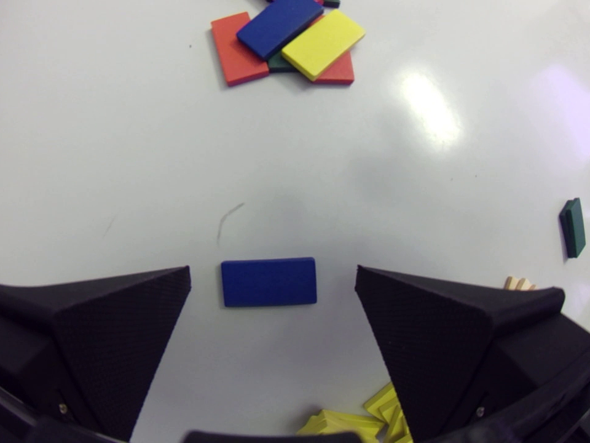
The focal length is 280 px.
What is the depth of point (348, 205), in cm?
12.6
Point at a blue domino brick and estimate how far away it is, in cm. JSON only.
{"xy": [262, 282], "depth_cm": 12.1}
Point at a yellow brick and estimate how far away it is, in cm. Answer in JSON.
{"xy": [325, 40], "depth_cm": 11.7}
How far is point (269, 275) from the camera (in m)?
0.121
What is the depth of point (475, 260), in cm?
12.3
